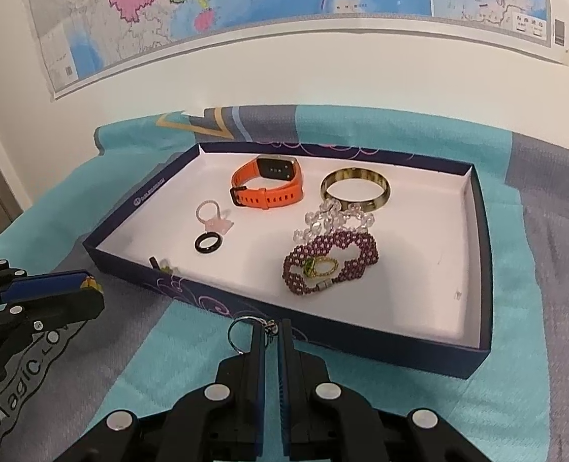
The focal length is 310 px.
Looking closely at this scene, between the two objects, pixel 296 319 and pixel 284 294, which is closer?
pixel 296 319

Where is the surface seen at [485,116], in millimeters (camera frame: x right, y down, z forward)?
(220, -130, 273)

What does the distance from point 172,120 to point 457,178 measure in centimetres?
39.8

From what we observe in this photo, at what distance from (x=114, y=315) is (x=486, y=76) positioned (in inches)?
16.17

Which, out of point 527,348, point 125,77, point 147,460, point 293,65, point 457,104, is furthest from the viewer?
point 125,77

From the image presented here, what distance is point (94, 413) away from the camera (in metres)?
0.14

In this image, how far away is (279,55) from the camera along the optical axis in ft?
1.10

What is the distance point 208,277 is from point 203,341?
0.175 ft

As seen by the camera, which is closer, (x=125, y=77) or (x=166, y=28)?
(x=166, y=28)

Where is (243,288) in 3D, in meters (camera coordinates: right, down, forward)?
(-0.028, 0.038, 0.206)

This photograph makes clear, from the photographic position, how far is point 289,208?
0.873 feet

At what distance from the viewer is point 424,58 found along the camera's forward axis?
0.27 m

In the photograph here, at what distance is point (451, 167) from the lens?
24.6 centimetres

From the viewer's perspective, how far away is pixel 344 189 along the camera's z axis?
0.28 metres

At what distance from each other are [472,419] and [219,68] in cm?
44.7

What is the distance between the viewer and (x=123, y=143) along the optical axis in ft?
1.66

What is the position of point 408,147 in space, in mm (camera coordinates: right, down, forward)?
(136, -93, 317)

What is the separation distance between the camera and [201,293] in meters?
0.18

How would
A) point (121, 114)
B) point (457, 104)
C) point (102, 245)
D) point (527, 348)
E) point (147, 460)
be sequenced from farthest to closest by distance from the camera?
point (121, 114) → point (457, 104) → point (102, 245) → point (527, 348) → point (147, 460)

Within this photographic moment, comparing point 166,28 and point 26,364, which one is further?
point 166,28

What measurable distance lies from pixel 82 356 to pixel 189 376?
0.09 m

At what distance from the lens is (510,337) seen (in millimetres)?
143

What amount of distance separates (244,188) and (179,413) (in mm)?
219
